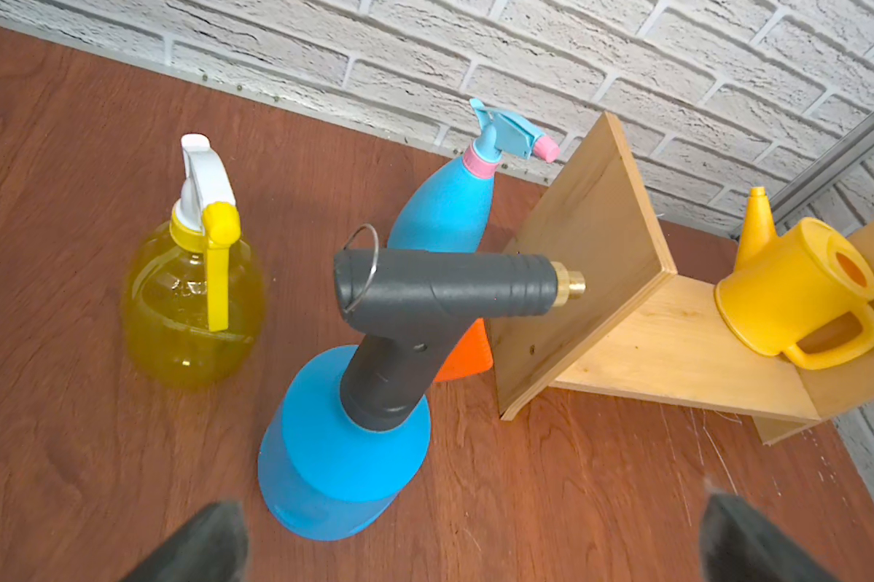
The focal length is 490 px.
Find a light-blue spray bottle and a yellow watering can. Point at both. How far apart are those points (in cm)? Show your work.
Light-blue spray bottle: at (442, 222), depth ~ 43.8 cm
Yellow watering can: at (802, 280), depth ~ 48.7 cm
Offset across the image ~ 35.8 cm
Depth offset = 48.7 - 43.8 = 4.9 cm
Total distance = sqrt(offset across the image**2 + depth offset**2) = sqrt(35.8**2 + 4.9**2) = 36.1 cm
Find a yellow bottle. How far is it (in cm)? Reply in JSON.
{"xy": [179, 299], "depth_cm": 29.5}
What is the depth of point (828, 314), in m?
0.492
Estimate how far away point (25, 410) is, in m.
0.308
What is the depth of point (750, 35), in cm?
59.6
